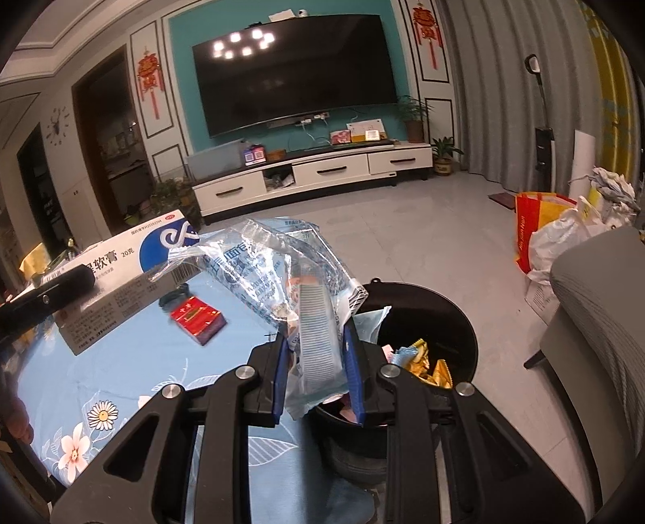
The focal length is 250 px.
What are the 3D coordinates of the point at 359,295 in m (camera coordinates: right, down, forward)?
(0.020, 0.018, 0.131)

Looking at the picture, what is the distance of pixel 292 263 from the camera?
0.120 m

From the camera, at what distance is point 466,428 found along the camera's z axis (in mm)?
46

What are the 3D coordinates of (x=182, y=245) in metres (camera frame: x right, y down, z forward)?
(-0.105, -0.013, 0.165)

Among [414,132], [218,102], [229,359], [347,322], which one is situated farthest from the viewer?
[414,132]

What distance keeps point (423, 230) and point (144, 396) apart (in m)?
1.391

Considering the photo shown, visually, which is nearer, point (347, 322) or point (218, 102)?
point (347, 322)

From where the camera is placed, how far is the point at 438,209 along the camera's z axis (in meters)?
1.505

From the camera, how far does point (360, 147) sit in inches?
70.67

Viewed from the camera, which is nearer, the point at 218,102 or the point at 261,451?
the point at 261,451

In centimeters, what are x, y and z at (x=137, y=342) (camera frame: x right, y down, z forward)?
(-31.7, 13.9, 32.5)

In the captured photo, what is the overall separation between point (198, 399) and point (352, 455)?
1.124 feet

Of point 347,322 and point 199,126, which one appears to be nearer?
point 347,322

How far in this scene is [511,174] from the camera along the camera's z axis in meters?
1.565

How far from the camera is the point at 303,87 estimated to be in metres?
1.676

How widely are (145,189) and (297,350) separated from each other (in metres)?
4.205

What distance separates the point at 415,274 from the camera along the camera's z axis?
101.5 cm

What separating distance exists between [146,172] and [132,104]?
1896mm

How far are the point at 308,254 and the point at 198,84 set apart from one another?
229.6 centimetres

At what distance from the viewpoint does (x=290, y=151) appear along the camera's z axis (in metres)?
1.985

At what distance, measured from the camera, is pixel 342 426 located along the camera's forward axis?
19.7 cm

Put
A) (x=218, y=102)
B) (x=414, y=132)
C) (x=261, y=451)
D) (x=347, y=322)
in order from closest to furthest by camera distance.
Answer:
(x=347, y=322), (x=261, y=451), (x=218, y=102), (x=414, y=132)

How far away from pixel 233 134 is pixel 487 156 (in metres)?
2.325
